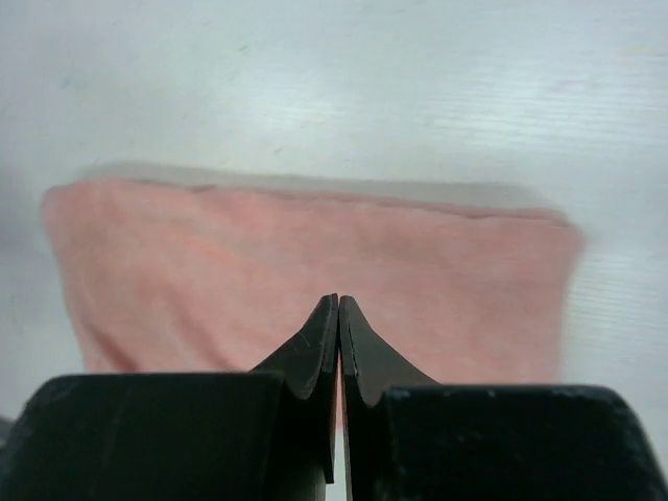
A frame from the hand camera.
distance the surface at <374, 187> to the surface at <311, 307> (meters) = 0.097
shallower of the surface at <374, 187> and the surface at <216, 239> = surface at <374, 187>
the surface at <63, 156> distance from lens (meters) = 0.336
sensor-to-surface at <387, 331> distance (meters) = 0.285
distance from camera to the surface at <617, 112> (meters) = 0.219
